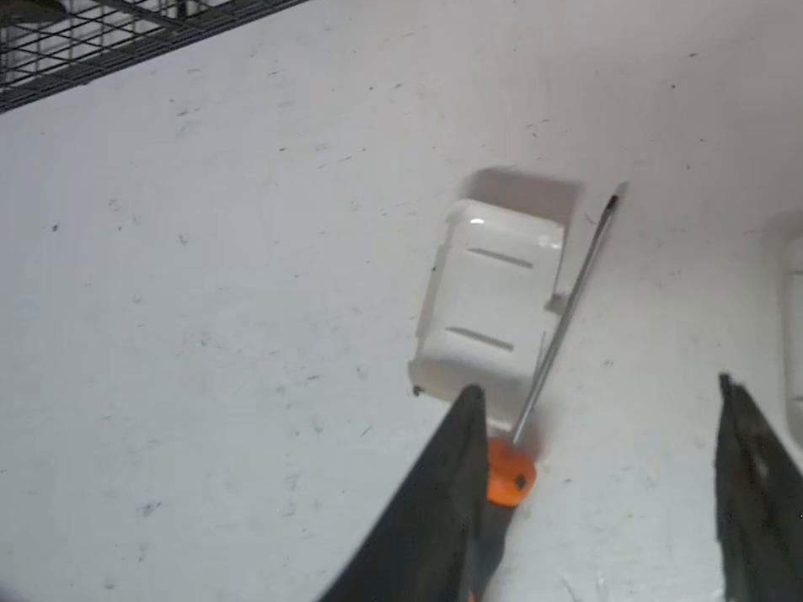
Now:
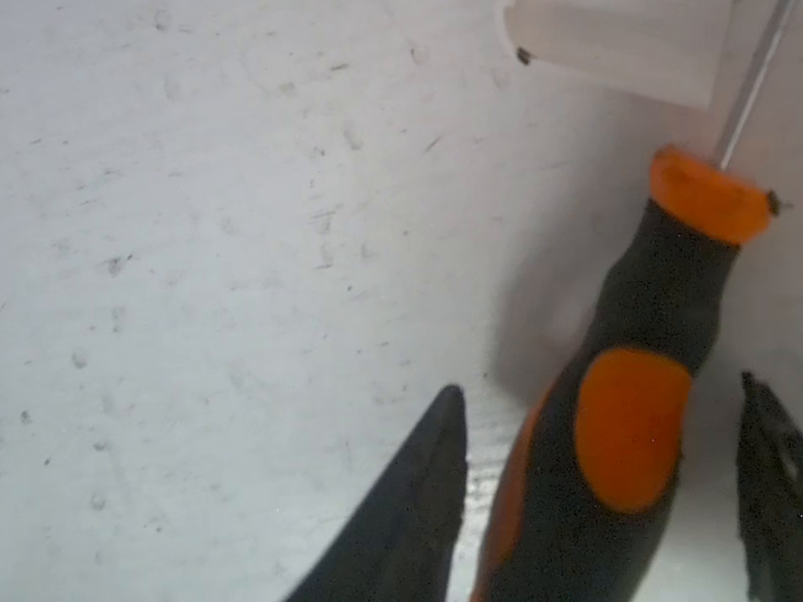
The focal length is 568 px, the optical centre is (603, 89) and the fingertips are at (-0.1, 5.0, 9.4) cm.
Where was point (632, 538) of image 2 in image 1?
out of view
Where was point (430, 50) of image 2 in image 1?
[369, 370]
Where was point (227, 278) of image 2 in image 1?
[224, 520]
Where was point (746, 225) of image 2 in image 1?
[522, 492]
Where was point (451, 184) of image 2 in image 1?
[374, 459]
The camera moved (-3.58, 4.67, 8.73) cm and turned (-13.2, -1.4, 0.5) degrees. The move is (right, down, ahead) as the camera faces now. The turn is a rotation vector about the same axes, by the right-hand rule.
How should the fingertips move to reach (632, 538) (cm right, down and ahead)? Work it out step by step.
Same point in image 1: out of view, so can't triangulate
Estimated depth ≈ 8.0 cm
Right of the camera ≈ 0.4 cm
Down from the camera ≈ 5.9 cm
Offset = (right, down, depth) − fingertips = (0.4, 5.9, 8.0) − (-0.1, 5.0, 9.4) = (0.5, 0.9, -1.4) cm
Between the fingers? yes
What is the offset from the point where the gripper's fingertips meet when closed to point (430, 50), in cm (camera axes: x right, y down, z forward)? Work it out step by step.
Same point in image 1: (369, 370)
Lens distortion: small, but non-square pixels can throw off triangulation
Estimated depth ≈ 10.6 cm
Right of the camera = (x − centre x) × depth / focal length = (430 − 603) × 10.6 / 568 = -3.2 cm
Down from the camera = (y − centre y) × depth / focal length = (50 − 89) × 10.6 / 568 = -0.7 cm
Offset = (right, down, depth) − fingertips = (-3.2, -0.7, 10.6) − (-0.1, 5.0, 9.4) = (-3.1, -5.7, 1.2) cm
Between the fingers? no
